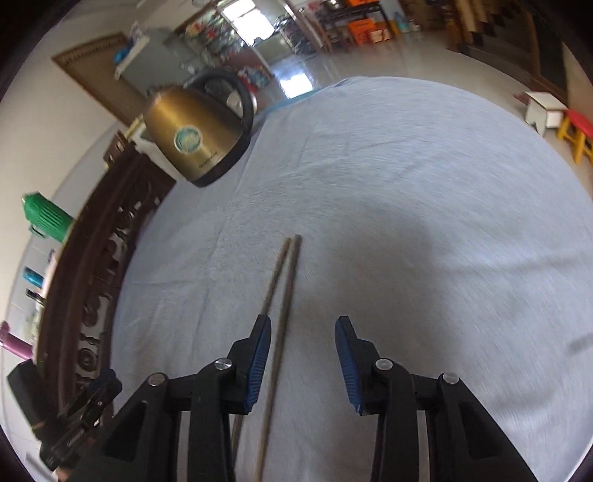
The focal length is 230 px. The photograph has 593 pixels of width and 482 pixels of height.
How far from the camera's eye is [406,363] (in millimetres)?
126

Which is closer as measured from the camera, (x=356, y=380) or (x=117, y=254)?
(x=356, y=380)

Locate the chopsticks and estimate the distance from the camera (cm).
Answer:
(285, 315), 18.6 cm

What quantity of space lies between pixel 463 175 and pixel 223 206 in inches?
12.04

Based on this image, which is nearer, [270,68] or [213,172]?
[213,172]

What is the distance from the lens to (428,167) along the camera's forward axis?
17.9 cm

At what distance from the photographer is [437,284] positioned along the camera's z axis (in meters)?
0.14

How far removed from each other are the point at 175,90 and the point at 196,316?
374 millimetres

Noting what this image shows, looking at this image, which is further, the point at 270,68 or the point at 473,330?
the point at 270,68

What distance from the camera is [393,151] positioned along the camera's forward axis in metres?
0.21

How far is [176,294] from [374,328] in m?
0.26

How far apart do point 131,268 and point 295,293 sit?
0.48m

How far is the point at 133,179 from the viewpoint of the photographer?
0.58 metres

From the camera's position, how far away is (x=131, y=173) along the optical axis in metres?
0.58

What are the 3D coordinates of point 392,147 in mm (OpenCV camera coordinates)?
(100, -124, 211)

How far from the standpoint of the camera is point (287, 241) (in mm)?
222

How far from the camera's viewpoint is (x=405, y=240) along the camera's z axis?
0.16 meters

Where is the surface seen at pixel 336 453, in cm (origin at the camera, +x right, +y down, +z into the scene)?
(2.5, 13.3, 11.5)
